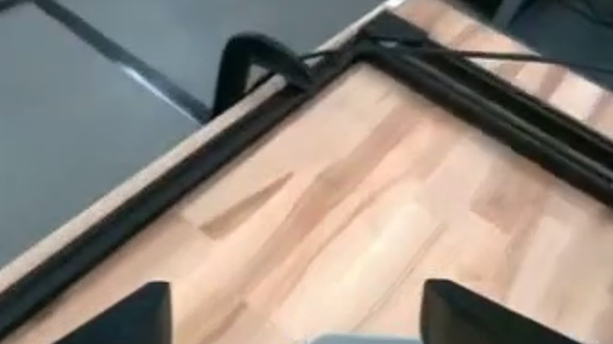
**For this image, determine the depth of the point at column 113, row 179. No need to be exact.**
About 155 cm from the camera.

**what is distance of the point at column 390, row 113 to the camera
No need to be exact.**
Estimated at 62 cm.

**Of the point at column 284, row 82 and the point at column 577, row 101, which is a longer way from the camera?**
That would be the point at column 577, row 101.

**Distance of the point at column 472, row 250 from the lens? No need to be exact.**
About 52 cm from the camera.

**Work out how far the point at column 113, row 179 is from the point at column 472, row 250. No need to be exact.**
Best guess: 123 cm.

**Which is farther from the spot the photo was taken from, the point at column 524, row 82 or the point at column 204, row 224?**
Probably the point at column 524, row 82.

